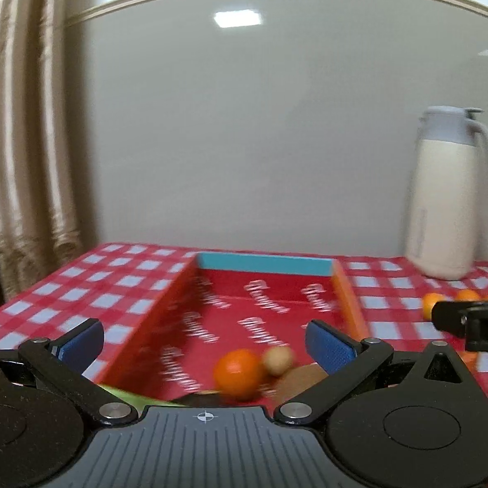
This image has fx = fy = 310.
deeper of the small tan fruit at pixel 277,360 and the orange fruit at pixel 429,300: the orange fruit
